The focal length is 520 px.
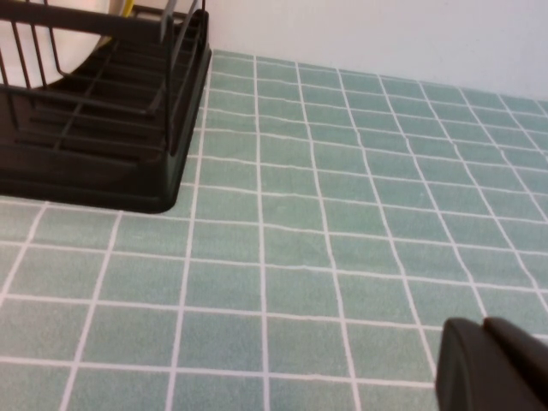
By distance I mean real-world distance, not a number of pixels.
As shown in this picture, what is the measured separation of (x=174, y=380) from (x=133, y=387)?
22 millimetres

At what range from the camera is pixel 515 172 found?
0.515 meters

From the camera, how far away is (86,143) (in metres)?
0.367

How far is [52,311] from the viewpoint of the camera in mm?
300

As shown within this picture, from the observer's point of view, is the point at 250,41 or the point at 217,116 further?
the point at 250,41

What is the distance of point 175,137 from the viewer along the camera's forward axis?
0.400m

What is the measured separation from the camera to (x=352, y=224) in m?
0.408

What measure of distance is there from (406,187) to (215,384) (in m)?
0.262

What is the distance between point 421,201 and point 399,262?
0.088 meters

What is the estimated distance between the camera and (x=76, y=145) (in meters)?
0.365

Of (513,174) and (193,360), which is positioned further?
(513,174)

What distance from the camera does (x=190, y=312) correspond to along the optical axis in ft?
1.036

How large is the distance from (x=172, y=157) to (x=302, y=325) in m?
0.155

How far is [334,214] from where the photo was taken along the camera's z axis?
0.415 meters

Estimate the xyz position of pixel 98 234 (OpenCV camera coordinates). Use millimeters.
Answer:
(-114, 15, 351)

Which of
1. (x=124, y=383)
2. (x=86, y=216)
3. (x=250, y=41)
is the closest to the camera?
(x=124, y=383)

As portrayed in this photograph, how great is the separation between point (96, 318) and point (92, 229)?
0.074m

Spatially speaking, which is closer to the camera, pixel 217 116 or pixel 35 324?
pixel 35 324

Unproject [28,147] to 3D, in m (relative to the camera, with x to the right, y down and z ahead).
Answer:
(-0.158, -0.043, 0.347)

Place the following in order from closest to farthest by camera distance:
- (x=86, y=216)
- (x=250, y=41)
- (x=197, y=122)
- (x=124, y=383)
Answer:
(x=124, y=383), (x=86, y=216), (x=197, y=122), (x=250, y=41)

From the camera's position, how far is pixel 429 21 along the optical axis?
59.3cm

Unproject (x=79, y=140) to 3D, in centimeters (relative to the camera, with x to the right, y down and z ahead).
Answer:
(-13.2, -5.0, 36.6)

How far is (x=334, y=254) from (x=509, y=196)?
8.12 inches
